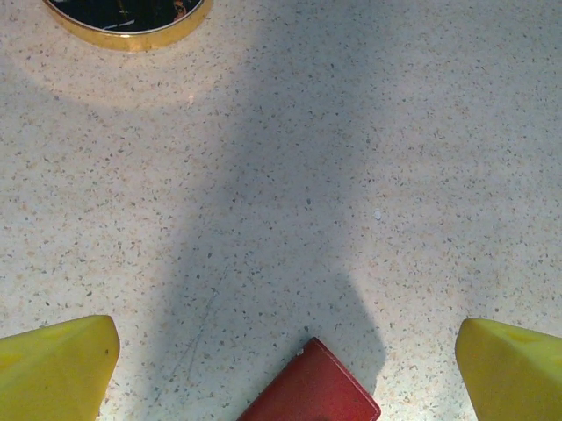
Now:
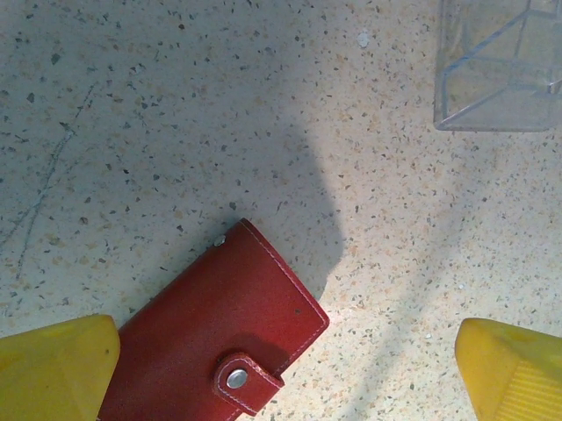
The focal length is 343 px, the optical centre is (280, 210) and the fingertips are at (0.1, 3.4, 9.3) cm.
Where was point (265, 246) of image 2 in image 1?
[328, 354]
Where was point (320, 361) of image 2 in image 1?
out of view
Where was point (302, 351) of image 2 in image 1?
out of view
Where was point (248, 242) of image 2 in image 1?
[317, 352]
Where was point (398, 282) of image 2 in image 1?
[435, 381]
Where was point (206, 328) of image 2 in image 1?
[295, 413]
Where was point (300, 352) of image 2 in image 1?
out of view
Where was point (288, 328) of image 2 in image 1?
[351, 415]
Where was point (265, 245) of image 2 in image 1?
[328, 353]
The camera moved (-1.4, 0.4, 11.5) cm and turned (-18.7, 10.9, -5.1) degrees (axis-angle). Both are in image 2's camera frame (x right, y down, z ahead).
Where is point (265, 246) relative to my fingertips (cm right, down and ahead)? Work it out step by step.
Same point in image 1: (328, 354)
Lens distortion: small, but there's too little parallax to triangulate reliably
Estimated depth: about 16.0 cm
Right of the camera = (x - centre x) * depth / focal length = (265 - 280) * 16.0 / 343 = -0.7 cm
Down from the camera = (y - centre y) * depth / focal length = (246 - 210) * 16.0 / 343 = 1.7 cm
From the fingertips = (right, down, depth) - fingertips = (-0.7, 1.7, 16.0) - (0.1, 3.4, 9.3) = (-0.8, -1.7, 6.7) cm
Between the fingers? no
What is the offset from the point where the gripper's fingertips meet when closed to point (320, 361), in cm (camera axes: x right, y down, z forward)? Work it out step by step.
Same point in image 1: out of view, so can't triangulate
Estimated depth: about 20.1 cm
Right of the camera: about 2.4 cm
Down from the camera: about 9.0 cm
From the fingertips = (right, down, depth) - fingertips = (2.4, 9.0, 20.1) - (0.1, 3.4, 9.3) = (2.3, 5.6, 10.8) cm
Between the fingers? no
